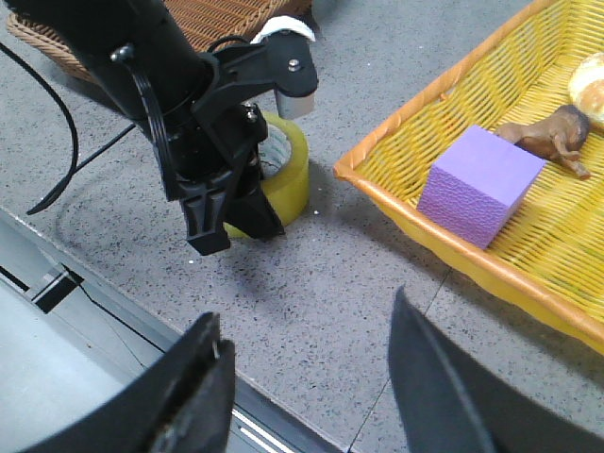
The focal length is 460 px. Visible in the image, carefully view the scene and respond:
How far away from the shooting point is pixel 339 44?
1.875 feet

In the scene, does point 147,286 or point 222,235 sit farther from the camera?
point 147,286

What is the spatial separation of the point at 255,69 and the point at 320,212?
171mm

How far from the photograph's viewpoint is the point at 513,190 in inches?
12.51

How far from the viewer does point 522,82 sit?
18.80 inches

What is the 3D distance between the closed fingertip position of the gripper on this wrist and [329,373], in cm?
21.4

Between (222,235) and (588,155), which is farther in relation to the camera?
(588,155)

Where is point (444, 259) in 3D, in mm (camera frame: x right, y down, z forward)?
(106, 31, 337)

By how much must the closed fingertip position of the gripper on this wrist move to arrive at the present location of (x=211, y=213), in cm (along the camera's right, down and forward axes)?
(-5.5, -3.3, 16.0)

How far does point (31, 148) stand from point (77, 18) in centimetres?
30.9

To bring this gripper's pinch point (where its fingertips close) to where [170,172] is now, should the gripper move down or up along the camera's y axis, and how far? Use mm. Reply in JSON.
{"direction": "up", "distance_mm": 56}

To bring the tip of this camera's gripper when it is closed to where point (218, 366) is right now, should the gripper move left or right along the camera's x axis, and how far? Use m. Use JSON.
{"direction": "left", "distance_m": 0.019}

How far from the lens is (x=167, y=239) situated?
39.2 cm

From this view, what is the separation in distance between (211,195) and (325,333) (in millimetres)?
131

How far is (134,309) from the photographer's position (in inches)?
14.30

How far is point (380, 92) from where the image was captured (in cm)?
51.0

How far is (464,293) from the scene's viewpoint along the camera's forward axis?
35.1cm

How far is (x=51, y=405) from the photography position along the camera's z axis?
111.0 centimetres

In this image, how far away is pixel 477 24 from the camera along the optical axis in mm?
591

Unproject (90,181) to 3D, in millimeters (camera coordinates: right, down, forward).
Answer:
(-195, -32, 437)

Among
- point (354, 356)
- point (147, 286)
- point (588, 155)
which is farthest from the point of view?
point (588, 155)

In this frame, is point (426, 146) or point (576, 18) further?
point (576, 18)

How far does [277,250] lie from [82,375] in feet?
3.267

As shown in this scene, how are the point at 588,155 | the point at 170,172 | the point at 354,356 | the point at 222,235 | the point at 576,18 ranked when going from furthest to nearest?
the point at 576,18 → the point at 588,155 → the point at 354,356 → the point at 222,235 → the point at 170,172

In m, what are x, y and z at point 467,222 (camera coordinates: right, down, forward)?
(0.123, 0.005, 0.340)

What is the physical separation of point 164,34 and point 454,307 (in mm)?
265

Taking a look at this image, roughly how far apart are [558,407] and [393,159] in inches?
8.04
